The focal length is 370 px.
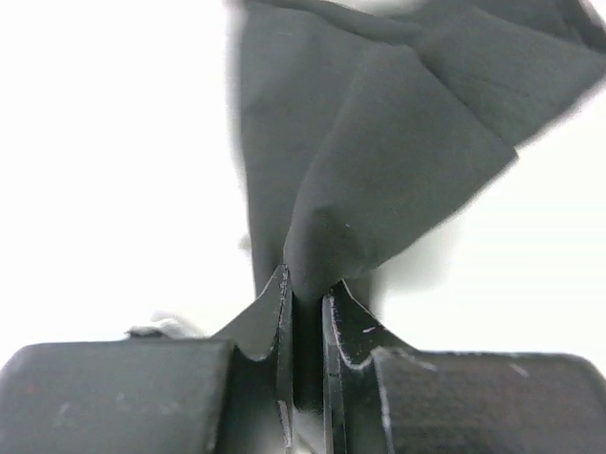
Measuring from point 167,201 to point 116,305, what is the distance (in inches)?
9.89

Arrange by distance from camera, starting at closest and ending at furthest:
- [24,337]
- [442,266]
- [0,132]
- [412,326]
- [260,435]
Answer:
[260,435] → [442,266] → [412,326] → [0,132] → [24,337]

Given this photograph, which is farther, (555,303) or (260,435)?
(555,303)

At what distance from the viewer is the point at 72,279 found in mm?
465

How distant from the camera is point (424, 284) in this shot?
0.255 m

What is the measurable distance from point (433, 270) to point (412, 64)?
0.428ft

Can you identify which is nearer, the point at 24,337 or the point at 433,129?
the point at 433,129

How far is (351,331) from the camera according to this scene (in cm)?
8.3

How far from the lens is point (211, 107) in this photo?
11.65 inches

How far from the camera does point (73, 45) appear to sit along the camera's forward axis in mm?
357

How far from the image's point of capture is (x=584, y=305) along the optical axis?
202mm

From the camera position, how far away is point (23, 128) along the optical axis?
14.00 inches

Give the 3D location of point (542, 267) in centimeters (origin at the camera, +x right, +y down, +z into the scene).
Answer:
(13.5, 2.3, 20.7)

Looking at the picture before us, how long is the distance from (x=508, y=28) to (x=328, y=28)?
94 millimetres

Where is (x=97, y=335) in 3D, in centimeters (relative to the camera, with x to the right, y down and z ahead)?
(-29.5, 15.7, 53.6)

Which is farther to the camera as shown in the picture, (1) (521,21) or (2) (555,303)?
(2) (555,303)

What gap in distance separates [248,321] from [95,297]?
1.644ft

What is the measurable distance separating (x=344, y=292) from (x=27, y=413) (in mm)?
88

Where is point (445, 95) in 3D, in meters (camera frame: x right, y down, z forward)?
(0.074, -0.068, 0.192)

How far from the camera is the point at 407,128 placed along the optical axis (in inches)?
7.50

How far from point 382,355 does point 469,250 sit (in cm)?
21.5

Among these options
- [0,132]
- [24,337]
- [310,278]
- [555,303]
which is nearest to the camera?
[310,278]

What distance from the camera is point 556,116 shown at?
0.183m
